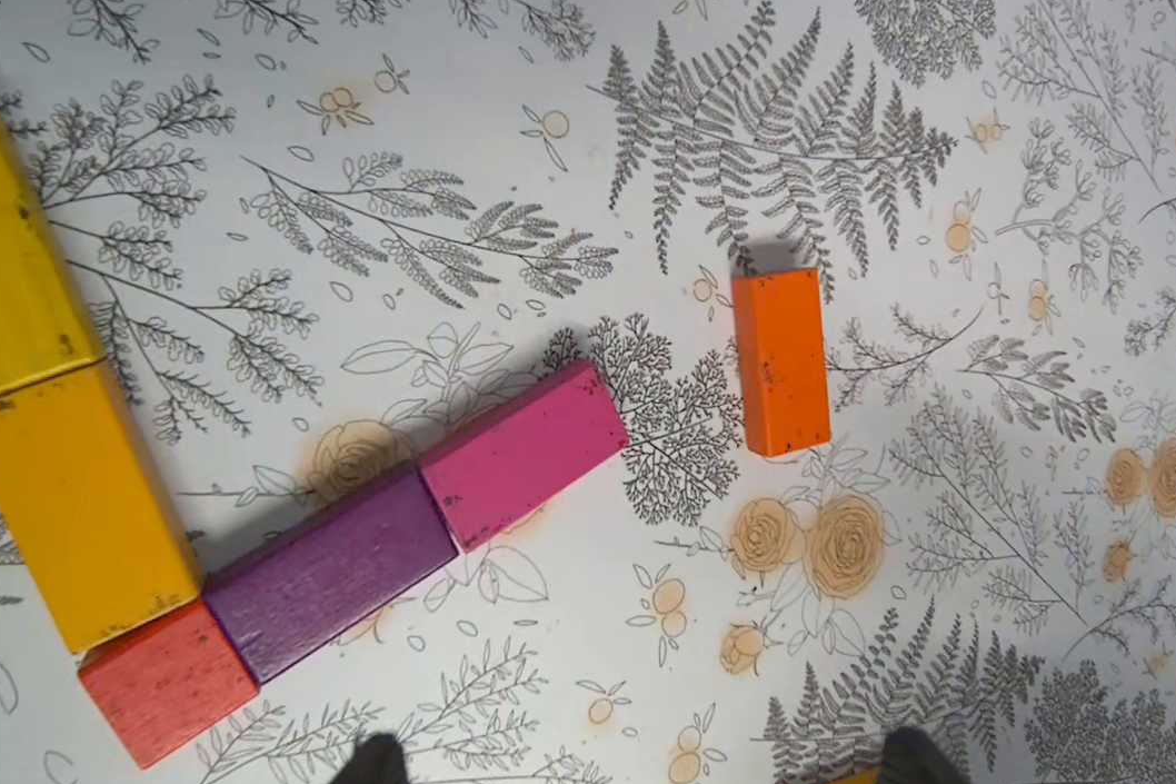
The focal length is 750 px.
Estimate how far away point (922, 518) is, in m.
0.316
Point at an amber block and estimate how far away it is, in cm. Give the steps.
Position in the image: (78, 508)
Edge pixels: (28, 385), (142, 625)
Span in pixels = sqrt((142 - 28)^2 + (625 - 385)^2) = 266 px
True span ≈ 6.0 cm
Depth = focal length * true span / span in pixels = 750 * 6.0 / 266 = 16.9 cm
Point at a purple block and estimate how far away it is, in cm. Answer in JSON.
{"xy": [331, 571], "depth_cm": 20.5}
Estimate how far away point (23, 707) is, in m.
0.189
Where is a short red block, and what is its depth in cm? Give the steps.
Position in the image: (167, 683)
Edge pixels: (135, 631), (202, 733)
Span in pixels = sqrt((202 - 135)^2 + (733 - 631)^2) = 122 px
True span ≈ 3.0 cm
Depth = focal length * true span / span in pixels = 750 * 3.0 / 122 = 18.4 cm
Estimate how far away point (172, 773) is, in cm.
20.4
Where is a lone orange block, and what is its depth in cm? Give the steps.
Position in the image: (781, 361)
Edge pixels: (774, 273), (790, 451)
Span in pixels = sqrt((790 - 774)^2 + (451 - 273)^2) = 179 px
True span ≈ 5.9 cm
Depth = focal length * true span / span in pixels = 750 * 5.9 / 179 = 24.7 cm
